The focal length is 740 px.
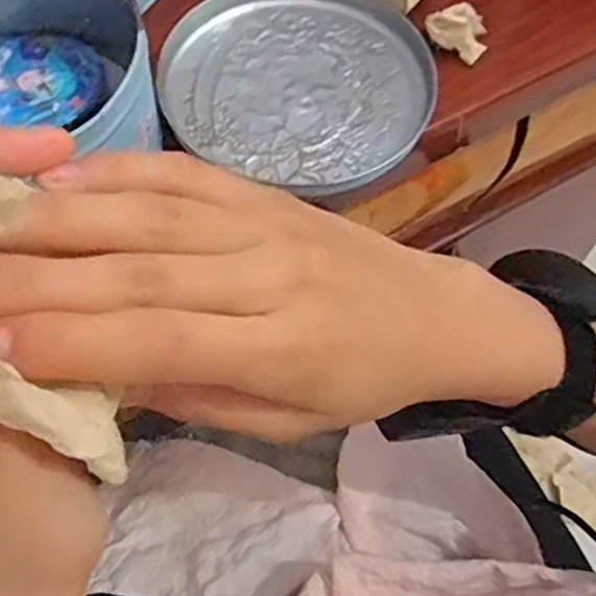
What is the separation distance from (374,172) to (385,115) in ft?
0.12

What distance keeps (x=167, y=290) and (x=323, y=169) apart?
0.20 meters

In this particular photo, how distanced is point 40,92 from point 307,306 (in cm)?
22.9

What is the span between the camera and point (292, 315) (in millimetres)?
188

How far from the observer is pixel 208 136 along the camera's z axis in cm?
36.7

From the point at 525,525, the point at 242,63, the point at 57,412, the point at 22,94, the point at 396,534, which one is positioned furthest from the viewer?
the point at 525,525

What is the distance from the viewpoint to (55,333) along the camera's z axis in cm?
15.6

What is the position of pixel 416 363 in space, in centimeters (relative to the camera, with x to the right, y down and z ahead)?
(3.7, 2.1, 23.2)

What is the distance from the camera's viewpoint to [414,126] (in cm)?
37.3

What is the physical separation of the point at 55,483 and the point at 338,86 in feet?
0.92

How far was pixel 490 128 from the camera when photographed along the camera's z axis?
457mm

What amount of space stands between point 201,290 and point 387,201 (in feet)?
0.96

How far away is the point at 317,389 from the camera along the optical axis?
0.673 ft

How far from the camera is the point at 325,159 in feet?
1.19

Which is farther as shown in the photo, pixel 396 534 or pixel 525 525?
pixel 525 525

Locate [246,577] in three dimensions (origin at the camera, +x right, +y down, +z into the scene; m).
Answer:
(-0.029, 0.157, 0.405)

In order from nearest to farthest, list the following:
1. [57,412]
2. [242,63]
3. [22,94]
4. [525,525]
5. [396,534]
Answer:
1. [57,412]
2. [22,94]
3. [242,63]
4. [396,534]
5. [525,525]

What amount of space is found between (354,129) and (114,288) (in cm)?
23.1

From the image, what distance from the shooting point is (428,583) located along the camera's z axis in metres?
0.36

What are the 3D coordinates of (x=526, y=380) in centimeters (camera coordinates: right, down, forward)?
(8.3, 3.0, 27.1)

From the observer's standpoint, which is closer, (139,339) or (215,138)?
(139,339)

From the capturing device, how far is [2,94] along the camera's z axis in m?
0.35

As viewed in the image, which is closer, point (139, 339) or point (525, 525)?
point (139, 339)
